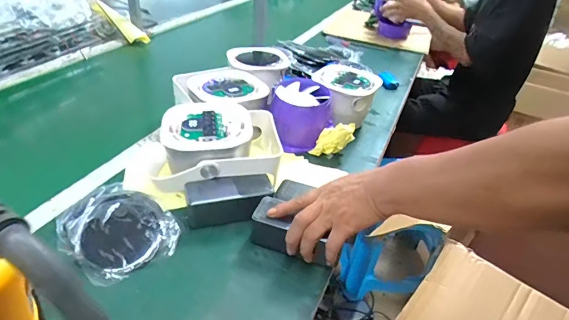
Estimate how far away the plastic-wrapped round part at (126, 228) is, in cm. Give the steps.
Endpoints: (74, 262), (171, 212)
True size: about 15.2 cm
Size in pixels = sqrt((171 - 74)^2 + (262 - 212)^2) = 109 px
Focal length: about 380 px
Depth = focal length * true size / size in pixels = 380 * 15.2 / 109 = 53.0 cm
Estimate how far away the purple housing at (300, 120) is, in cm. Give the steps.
Endpoints: (298, 77), (298, 154)
True size: about 15.8 cm
Size in pixels = 154 - 77 = 77 px
Depth = focal length * true size / size in pixels = 380 * 15.8 / 77 = 78.0 cm
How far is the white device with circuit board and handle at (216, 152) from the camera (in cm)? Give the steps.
Endpoints: (150, 172), (283, 151)
True size: about 23.1 cm
Size in pixels = sqrt((283 - 150)^2 + (172 - 151)^2) = 135 px
Depth = focal length * true size / size in pixels = 380 * 23.1 / 135 = 65.0 cm
